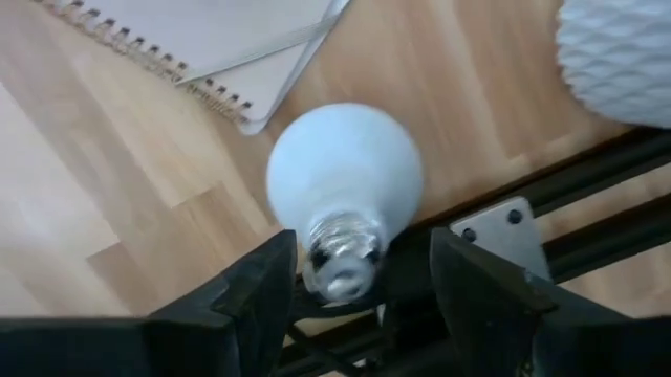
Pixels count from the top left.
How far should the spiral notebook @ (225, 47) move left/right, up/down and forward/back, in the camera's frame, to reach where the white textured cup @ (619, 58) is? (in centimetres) 19.9 centimetres right, 1.6 centimetres down, 2.7 centimetres back
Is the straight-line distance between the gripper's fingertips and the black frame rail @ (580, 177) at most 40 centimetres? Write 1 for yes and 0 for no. 1
